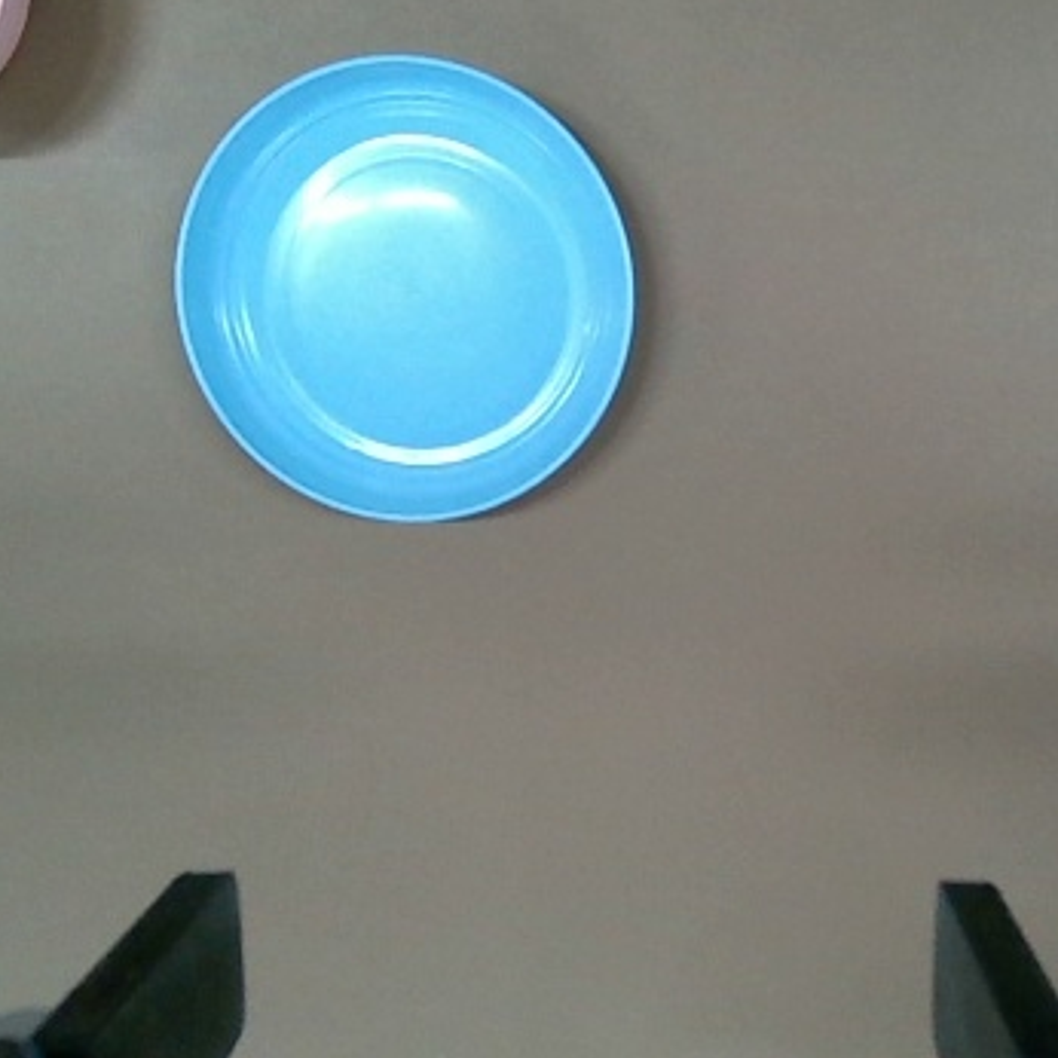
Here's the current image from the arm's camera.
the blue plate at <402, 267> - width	19.7 cm
